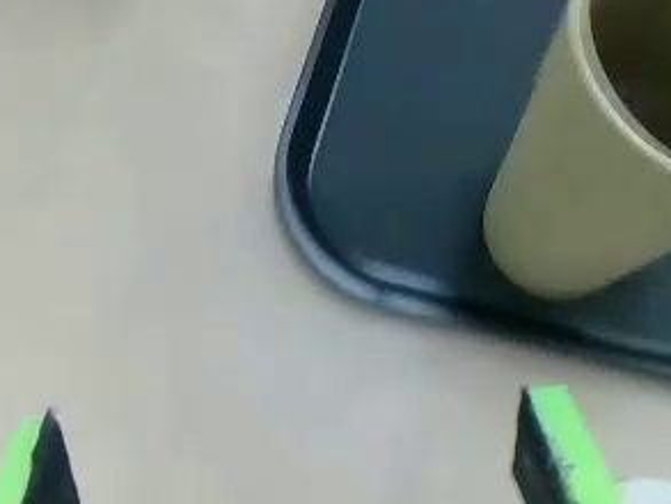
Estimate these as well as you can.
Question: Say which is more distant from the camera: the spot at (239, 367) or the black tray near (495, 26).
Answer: black tray near (495, 26)

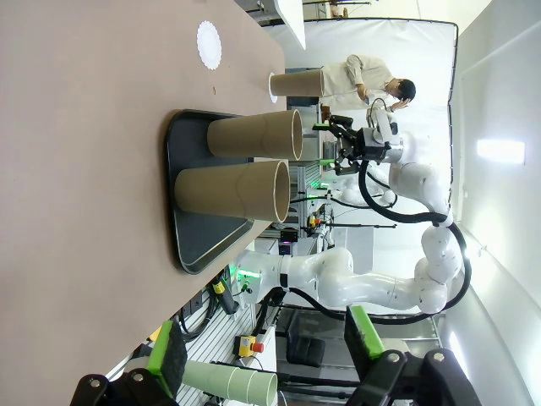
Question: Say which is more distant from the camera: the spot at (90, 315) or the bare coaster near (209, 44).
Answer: bare coaster near (209, 44)

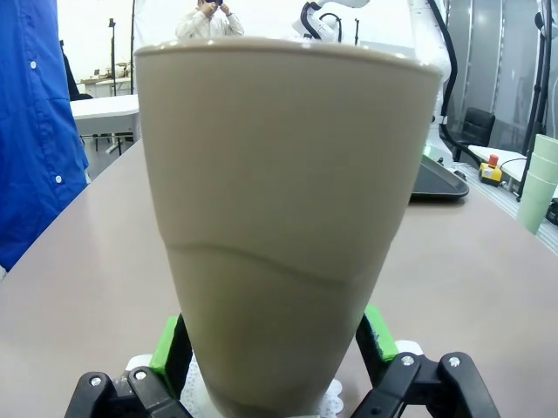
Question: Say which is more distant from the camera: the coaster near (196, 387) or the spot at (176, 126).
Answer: coaster near (196, 387)

